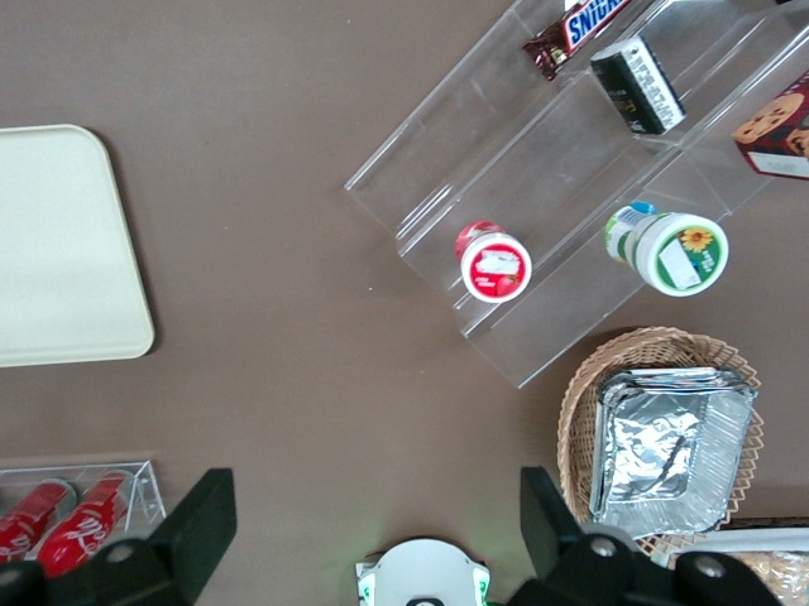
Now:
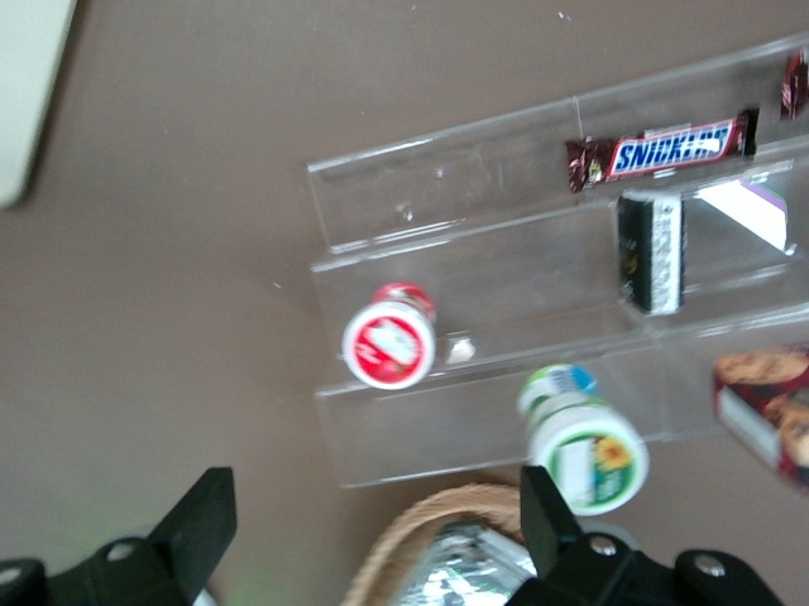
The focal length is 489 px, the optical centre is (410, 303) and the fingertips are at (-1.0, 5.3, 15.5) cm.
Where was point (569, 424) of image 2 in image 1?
[655, 238]
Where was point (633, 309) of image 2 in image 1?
[650, 136]
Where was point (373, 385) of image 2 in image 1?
[502, 301]
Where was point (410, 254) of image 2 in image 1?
[461, 202]
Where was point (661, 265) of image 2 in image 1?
[653, 92]
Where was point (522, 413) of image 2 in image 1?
[616, 256]
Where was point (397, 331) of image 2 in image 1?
[496, 254]
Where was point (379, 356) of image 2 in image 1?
[494, 279]
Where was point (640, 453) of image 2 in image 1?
[716, 228]
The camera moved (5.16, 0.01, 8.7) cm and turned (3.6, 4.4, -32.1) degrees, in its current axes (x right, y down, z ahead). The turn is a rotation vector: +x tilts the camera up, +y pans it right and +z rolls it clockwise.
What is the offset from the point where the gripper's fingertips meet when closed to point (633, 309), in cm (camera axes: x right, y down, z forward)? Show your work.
Match in image 1: (650, 136)
Lens distortion: small, but the parallax is too slight for a reliable depth
Depth ≈ 33.8 cm
Right of the camera ≈ 15.6 cm
Down from the camera ≈ 0.4 cm
From the fingertips = (right, down, depth) - fingertips = (15.6, 0.4, 33.8) - (-1.0, 5.3, 15.5) = (16.6, -4.9, 18.3) cm
Would closing now pinch that exact spot? no
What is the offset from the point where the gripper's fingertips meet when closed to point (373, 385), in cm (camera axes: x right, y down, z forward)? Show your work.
Match in image 1: (502, 301)
Lens distortion: small
With the camera's turn undone = (502, 301) rotated by (-3.6, -4.4, 32.1) degrees = (445, 369)
Shift in x = 445 - 373 = 72 px
Pixels from centre = 445 - 410 = 35 px
Depth = (focal length · move right - pixels from centre · move ahead) / shift = (489 · 5.16 - 35 · 8.7) / 72 = (2523.24 - 304.5) / 72 = 2218.74 / 72 = 30.8 cm
Right of the camera = (x - centre x) · depth / focal length = (373 - 410) · 30.8 / 489 = -2.3 cm
Down from the camera = (y - centre y) · depth / focal length = (385 - 303) · 30.8 / 489 = 5.2 cm
From the fingertips = (right, down, depth) - fingertips = (-2.3, 5.2, 30.8) - (-1.0, 5.3, 15.5) = (-1.3, -0.1, 15.3) cm
Would closing now pinch that exact spot? no
